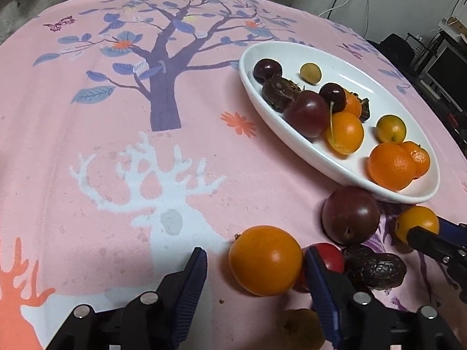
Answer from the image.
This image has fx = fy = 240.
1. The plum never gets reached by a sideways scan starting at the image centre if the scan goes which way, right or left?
Left.
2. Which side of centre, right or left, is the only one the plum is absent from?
Left.
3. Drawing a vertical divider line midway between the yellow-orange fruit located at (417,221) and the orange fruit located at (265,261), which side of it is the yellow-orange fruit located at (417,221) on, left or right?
Right.
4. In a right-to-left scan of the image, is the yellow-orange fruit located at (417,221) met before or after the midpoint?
Before.
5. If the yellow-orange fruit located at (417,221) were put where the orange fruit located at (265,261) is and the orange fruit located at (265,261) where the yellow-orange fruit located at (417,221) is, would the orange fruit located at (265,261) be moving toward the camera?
No.
